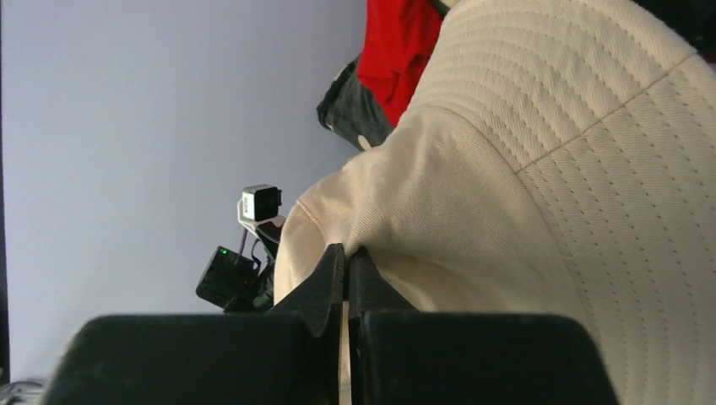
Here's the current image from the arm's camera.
How far across, left or right, is the cream hat located at (528, 202) from the jaws? Answer in a sentence.
=> My estimate is 2.7 inches right.
Along the direction of approach, how far does the cream hat located at (528, 202) lie ahead of the tips? Tell me briefly.
=> 0.3 inches more.
